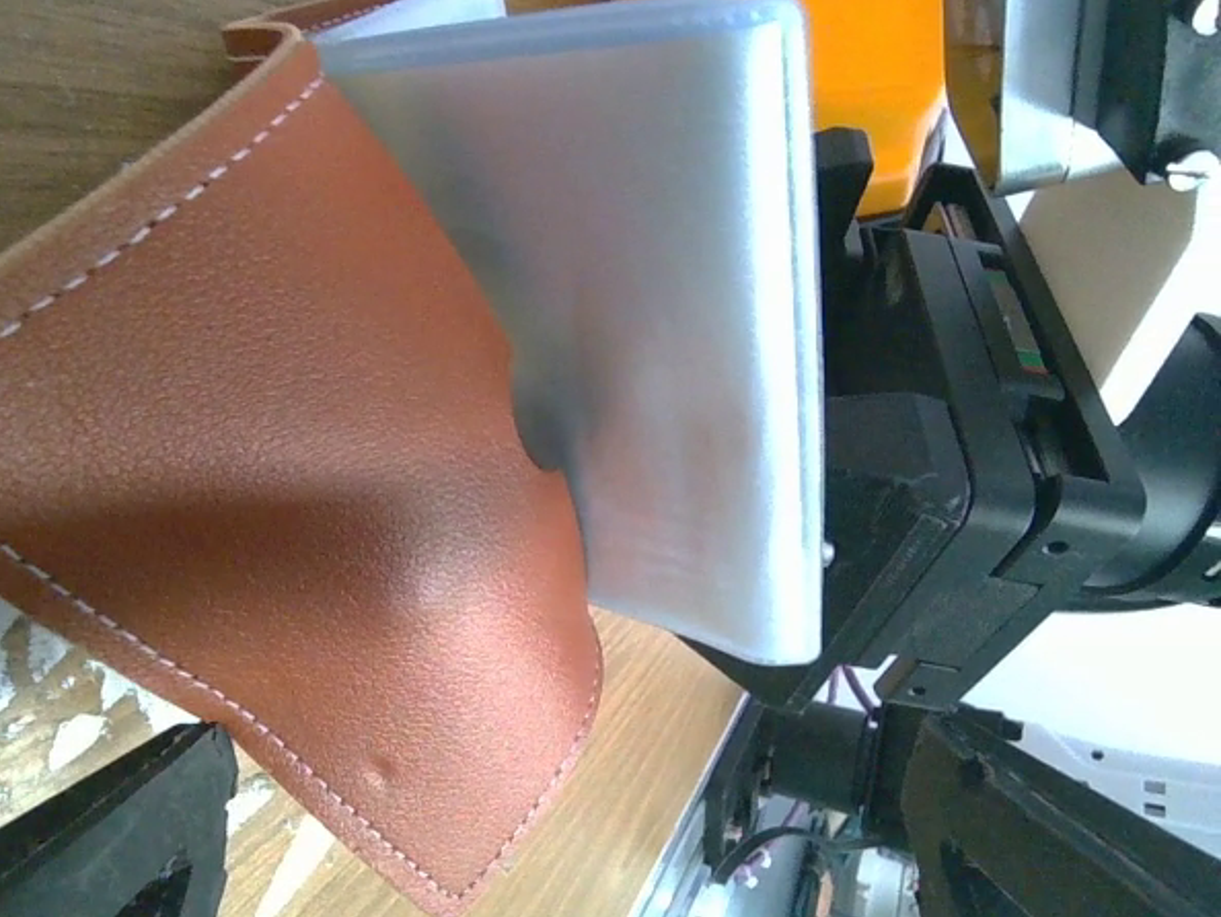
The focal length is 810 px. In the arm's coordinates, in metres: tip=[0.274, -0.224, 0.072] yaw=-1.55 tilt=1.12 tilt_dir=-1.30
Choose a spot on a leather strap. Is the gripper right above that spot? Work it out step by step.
Leather strap: at (208, 418)
Going straight down, the gripper lands at: (413, 724)
Gap right in the image ≈ -0.018 m
Gap up in the image ≈ 0.042 m
Image right, in the arm's axes = (cos(yaw), sin(yaw)) = (cos(-1.55), sin(-1.55)) = (0.021, -1.000)
Image up, in the arm's axes = (-sin(yaw), cos(yaw)) = (1.000, 0.021)
Move = gap right * image right + gap up * image up = -0.018 * (0.021, -1.000) + 0.042 * (1.000, 0.021) = (0.042, 0.019) m
New position = tip + move = (0.274, -0.224) + (0.042, 0.019) = (0.316, -0.205) m
Length of the move = sqrt(0.042^2 + 0.019^2) = 0.046 m
Lined up (within 0.02 m)? 0.046 >= 0.02, so no
